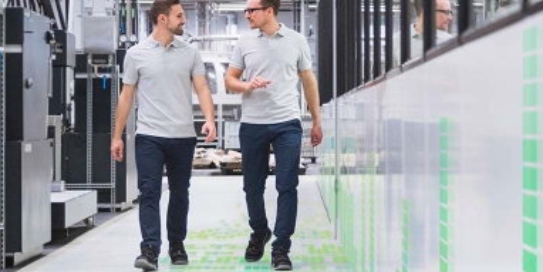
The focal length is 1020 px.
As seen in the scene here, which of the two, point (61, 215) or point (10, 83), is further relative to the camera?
point (61, 215)

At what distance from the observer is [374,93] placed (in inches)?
165

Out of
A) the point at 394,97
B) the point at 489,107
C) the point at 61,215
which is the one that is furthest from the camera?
the point at 61,215

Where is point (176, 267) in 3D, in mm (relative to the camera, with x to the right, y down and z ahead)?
(-544, 760, 6025)

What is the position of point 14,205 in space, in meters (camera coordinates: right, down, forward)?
(-1.47, 0.40, 6.05)

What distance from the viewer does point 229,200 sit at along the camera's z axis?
10893 millimetres

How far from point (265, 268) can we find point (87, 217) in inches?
104

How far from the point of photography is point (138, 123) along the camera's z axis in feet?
19.3

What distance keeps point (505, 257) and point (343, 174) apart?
4.62 m

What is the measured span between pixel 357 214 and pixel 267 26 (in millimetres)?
1316

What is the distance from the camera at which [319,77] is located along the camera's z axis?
1255 centimetres

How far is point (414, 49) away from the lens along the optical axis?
310cm

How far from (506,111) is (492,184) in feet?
0.54

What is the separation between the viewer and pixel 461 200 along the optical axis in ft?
6.85

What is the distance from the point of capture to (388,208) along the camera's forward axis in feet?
11.7

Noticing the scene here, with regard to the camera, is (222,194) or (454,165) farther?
(222,194)

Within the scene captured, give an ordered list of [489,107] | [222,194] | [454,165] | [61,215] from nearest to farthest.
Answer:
[489,107] → [454,165] → [61,215] → [222,194]

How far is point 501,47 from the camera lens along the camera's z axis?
66.6 inches

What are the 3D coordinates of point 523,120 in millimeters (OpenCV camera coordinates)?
(384, -24, 1529)

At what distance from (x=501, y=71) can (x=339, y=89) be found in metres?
5.93

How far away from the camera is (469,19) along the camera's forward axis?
219 centimetres

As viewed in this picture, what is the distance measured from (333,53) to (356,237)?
11.5 ft
